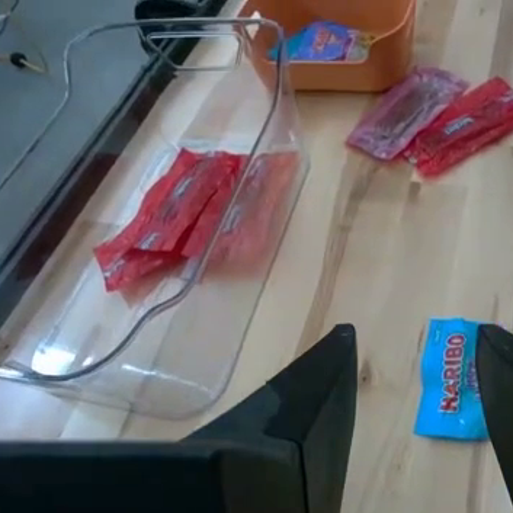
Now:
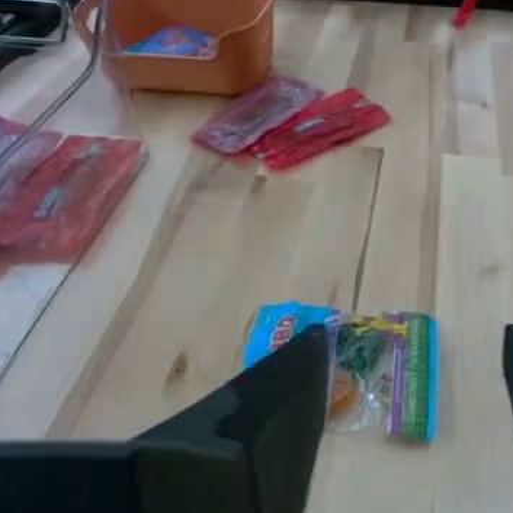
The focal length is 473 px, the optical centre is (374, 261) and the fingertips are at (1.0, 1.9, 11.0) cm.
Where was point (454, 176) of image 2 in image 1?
out of view
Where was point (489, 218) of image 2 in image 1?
out of view
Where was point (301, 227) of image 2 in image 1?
[458, 238]
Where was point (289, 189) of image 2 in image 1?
[443, 197]
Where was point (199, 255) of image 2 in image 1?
[367, 267]
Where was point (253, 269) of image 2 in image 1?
[418, 282]
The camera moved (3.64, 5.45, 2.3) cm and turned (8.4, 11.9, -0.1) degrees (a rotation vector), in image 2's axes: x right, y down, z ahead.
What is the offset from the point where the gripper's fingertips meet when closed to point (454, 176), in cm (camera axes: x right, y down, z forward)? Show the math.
In image 1: out of view, so can't triangulate
Estimated depth ≈ 33.8 cm
Right of the camera = (x - centre x) · depth / focal length = (454 - 374) · 33.8 / 473 = 5.7 cm
Down from the camera = (y - centre y) · depth / focal length = (176 - 261) · 33.8 / 473 = -6.1 cm
Offset = (right, down, depth) - fingertips = (5.7, -6.1, 33.8) - (1.0, 1.9, 11.0) = (4.7, -8.0, 22.8) cm
Between the fingers? no
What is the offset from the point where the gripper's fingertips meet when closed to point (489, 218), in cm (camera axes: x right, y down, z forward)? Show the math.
In image 1: out of view, so can't triangulate
Estimated depth ≈ 31.0 cm
Right of the camera = (x - centre x) · depth / focal length = (489 - 374) · 31.0 / 473 = 7.5 cm
Down from the camera = (y - centre y) · depth / focal length = (218 - 261) · 31.0 / 473 = -2.8 cm
Offset = (right, down, depth) - fingertips = (7.5, -2.8, 31.0) - (1.0, 1.9, 11.0) = (6.5, -4.7, 20.0) cm
Between the fingers? no
